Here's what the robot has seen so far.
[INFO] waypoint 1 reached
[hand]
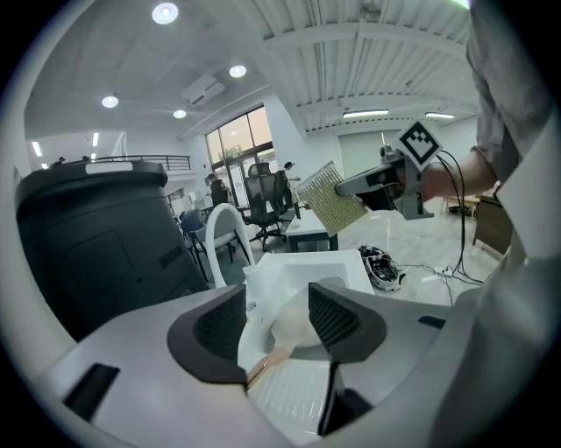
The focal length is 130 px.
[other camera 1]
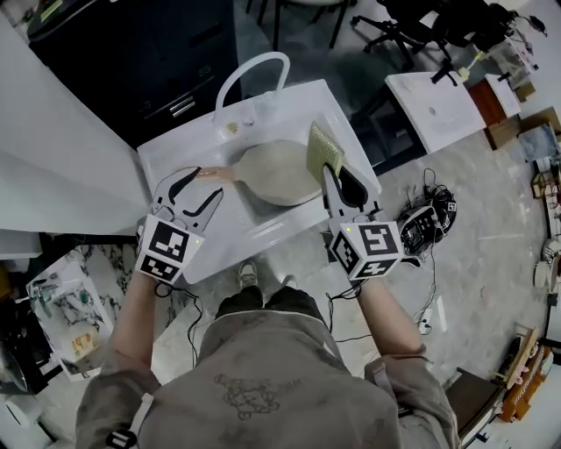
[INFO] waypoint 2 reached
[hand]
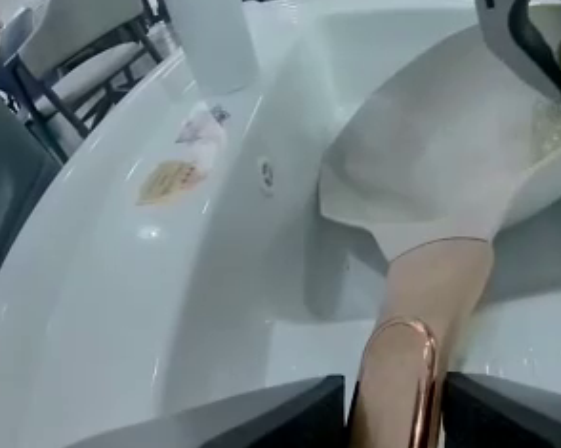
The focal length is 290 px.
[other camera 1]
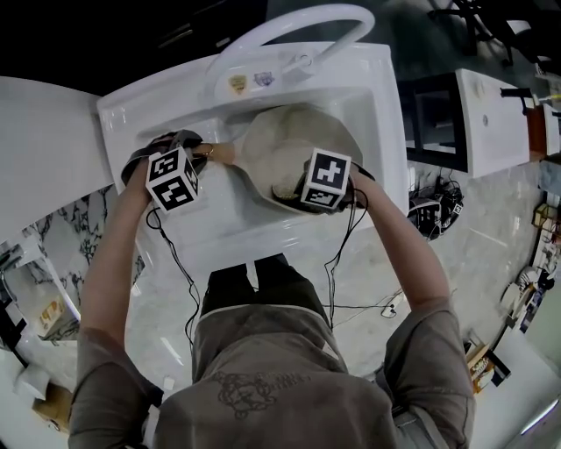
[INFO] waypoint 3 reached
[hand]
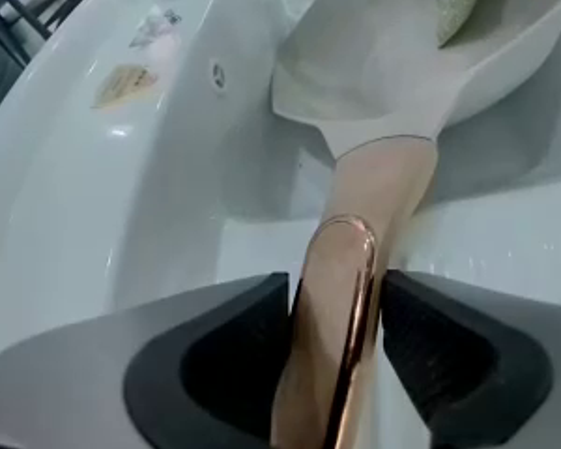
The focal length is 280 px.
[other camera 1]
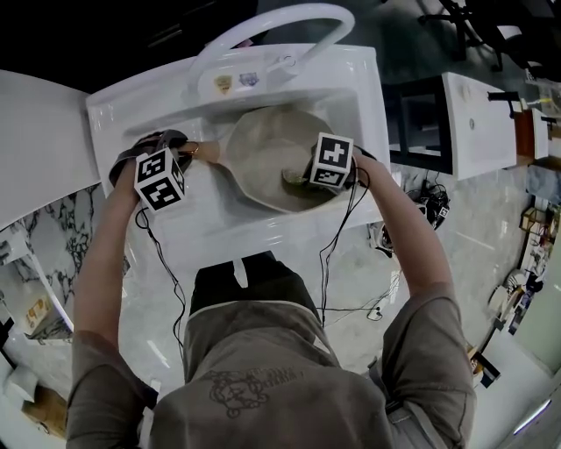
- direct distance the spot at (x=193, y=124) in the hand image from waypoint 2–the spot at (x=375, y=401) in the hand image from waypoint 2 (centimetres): 21
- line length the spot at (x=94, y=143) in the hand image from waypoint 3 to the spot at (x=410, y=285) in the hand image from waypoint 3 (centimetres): 16
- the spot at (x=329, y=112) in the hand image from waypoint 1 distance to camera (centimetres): 292
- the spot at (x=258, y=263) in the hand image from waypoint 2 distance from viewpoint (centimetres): 18
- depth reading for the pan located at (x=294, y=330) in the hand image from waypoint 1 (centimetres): 40
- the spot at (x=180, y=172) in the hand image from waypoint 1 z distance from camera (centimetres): 511
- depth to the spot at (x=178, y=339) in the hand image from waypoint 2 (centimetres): 12
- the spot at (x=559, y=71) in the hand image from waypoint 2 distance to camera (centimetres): 13
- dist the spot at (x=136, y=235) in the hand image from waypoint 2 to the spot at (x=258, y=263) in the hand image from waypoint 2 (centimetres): 7
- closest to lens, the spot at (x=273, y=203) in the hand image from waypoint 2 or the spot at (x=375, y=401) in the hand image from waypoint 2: spot at (x=375, y=401) in the hand image from waypoint 2
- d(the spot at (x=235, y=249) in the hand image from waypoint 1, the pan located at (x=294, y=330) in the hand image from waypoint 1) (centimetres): 189
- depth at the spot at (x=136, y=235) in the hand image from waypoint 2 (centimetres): 16
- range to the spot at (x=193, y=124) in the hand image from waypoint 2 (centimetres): 22
